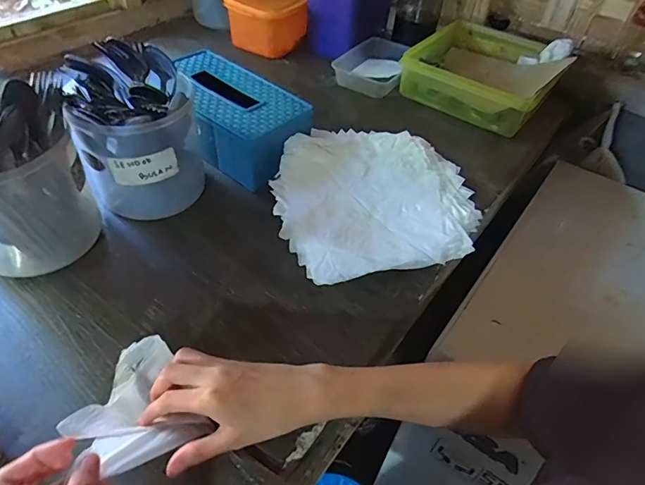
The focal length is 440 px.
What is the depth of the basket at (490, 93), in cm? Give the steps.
Edge pixels: (409, 48), (542, 102)
Real size ≈ 26.0 cm
Size in pixels = √((542 - 409)² + (102 - 48)²) = 144 px
Depth = focal length · real size / size in pixels = 440 · 26.0 / 144 = 79.4 cm
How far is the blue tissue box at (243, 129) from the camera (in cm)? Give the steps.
Edge pixels: (174, 61), (289, 137)
Real size ≈ 20.0 cm
Size in pixels = √((289 - 174)² + (137 - 61)²) = 138 px
Depth = focal length · real size / size in pixels = 440 · 20.0 / 138 = 63.8 cm
